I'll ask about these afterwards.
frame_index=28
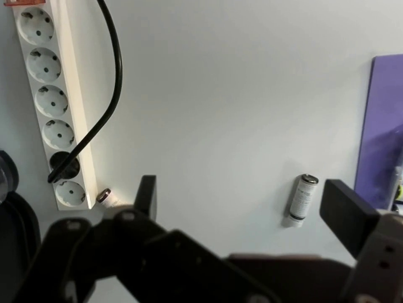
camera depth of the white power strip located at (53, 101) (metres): 0.375
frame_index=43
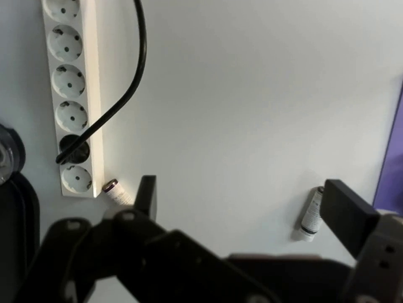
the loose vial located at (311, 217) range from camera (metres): 0.423
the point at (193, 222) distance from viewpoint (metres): 0.451
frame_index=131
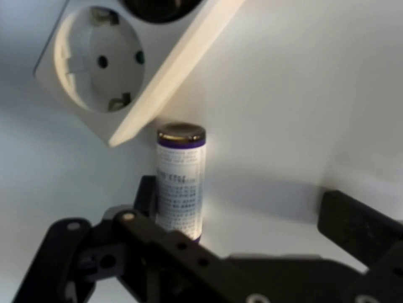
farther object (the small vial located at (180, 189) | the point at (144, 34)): small vial located at (180, 189)
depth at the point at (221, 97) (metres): 0.146
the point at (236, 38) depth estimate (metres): 0.136
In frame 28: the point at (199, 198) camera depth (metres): 0.456
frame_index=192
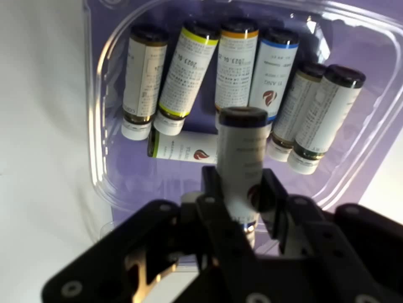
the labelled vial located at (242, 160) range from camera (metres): 0.151
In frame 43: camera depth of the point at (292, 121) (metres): 0.401
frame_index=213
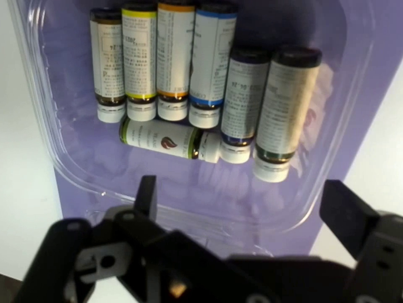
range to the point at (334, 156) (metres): 0.223
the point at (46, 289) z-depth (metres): 0.078
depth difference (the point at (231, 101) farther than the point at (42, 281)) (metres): 0.123
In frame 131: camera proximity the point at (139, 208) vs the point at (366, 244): point at (366, 244)
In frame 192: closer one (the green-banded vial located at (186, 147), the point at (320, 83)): point at (320, 83)
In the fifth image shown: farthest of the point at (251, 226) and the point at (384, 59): point at (251, 226)
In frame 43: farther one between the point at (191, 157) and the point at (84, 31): point at (191, 157)
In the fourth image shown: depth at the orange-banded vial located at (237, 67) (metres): 0.204
